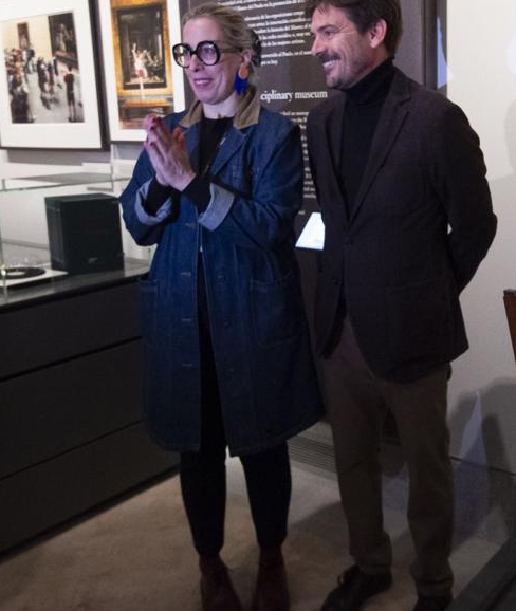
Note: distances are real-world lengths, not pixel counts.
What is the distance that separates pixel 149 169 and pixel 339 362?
2.48 ft

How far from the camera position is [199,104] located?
81.2 inches

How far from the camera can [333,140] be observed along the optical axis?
202 cm

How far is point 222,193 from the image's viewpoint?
1.87 m

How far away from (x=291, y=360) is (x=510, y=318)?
62 centimetres

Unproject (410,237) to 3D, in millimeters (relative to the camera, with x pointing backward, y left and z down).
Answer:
(-1893, -379, -170)

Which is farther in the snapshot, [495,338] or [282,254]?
[495,338]

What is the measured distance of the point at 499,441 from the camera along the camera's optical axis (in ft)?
8.66

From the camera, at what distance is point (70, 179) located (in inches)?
114

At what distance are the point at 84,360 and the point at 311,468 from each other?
3.46 feet

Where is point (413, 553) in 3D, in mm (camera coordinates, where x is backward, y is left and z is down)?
(-2632, -523, 830)

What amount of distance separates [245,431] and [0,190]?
1.13 meters

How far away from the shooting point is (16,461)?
8.75 ft

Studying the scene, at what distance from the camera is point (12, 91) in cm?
393

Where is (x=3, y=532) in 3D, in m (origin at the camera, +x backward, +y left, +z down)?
(-2.67, 0.88, 0.78)

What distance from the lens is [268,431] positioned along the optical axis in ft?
6.85

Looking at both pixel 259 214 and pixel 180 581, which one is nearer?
pixel 259 214

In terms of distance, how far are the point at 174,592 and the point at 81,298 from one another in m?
1.05

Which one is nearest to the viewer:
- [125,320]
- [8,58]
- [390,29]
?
[390,29]

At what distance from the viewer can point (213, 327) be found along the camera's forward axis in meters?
2.02

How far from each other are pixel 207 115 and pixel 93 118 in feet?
5.55

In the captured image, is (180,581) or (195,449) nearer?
(195,449)

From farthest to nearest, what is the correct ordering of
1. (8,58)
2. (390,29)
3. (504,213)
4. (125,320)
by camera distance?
(8,58)
(125,320)
(504,213)
(390,29)
